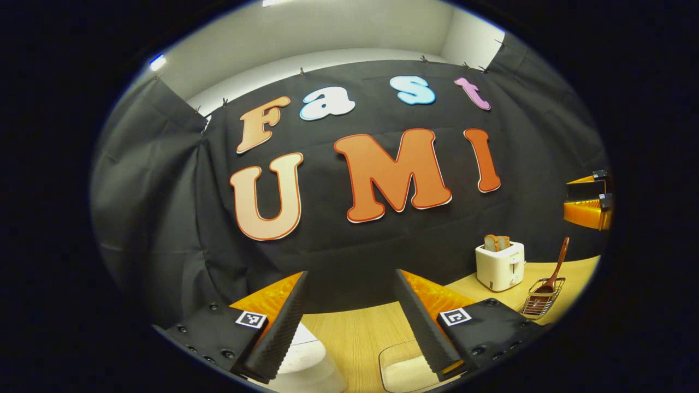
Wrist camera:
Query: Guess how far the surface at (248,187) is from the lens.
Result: 20.8 in
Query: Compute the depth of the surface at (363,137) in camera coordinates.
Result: 19.9 in
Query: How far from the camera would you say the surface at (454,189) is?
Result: 19.2 in
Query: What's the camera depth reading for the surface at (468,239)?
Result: 18.9 in
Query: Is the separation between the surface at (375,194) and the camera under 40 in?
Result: yes
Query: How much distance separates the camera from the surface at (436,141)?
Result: 20.2 in
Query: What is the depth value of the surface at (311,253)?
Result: 18.6 in
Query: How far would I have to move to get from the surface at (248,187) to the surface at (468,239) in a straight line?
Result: 30.8 in
